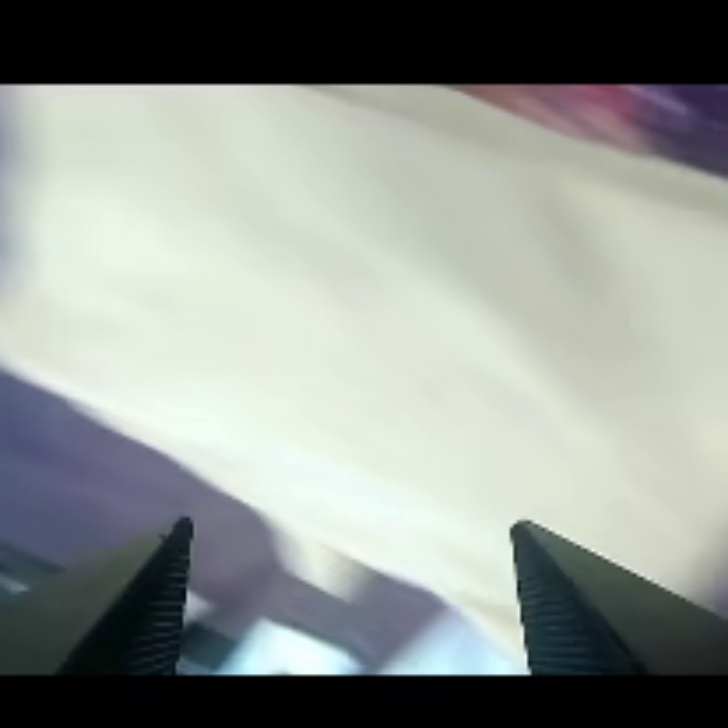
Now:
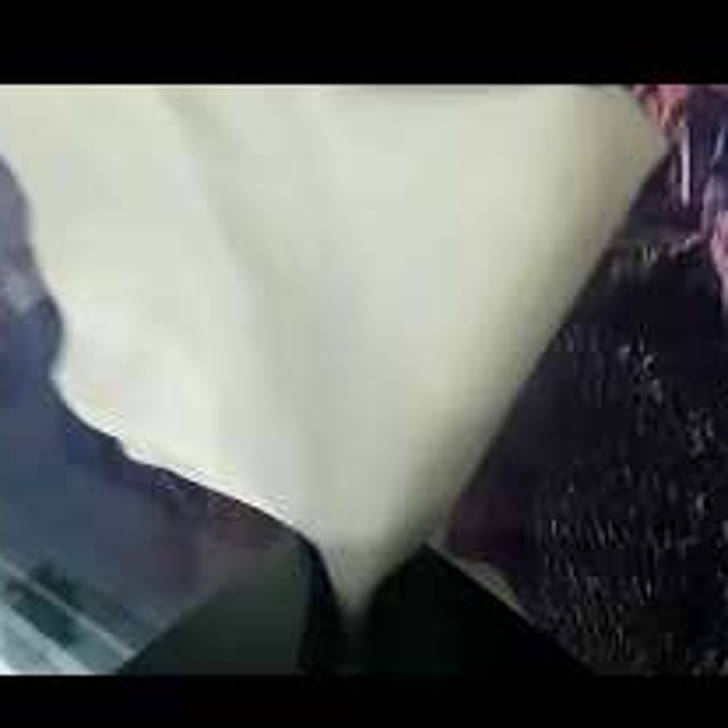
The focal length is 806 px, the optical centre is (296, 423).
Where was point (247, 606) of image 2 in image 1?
on the gripper
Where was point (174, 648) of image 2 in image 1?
on the gripper
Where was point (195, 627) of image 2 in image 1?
on the gripper
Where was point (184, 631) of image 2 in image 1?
on the gripper
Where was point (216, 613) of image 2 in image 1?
on the gripper
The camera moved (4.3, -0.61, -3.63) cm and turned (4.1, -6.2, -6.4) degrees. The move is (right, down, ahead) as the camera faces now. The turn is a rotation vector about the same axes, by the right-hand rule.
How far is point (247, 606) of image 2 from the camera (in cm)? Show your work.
Same point in image 1: it moves with the camera, so can't triangulate
Estimated depth ≈ 11.8 cm
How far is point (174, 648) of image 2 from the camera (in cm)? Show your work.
Same point in image 1: it moves with the camera, so can't triangulate
Estimated depth ≈ 10.6 cm
